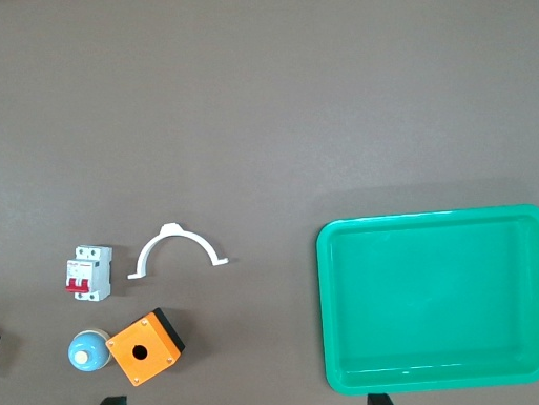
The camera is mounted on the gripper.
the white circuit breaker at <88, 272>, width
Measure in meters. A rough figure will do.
about 0.06 meters
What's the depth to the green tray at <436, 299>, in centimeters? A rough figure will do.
about 61 centimeters
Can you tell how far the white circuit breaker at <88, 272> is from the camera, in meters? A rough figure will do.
about 0.56 meters
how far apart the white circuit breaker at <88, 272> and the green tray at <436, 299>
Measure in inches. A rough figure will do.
about 20 inches
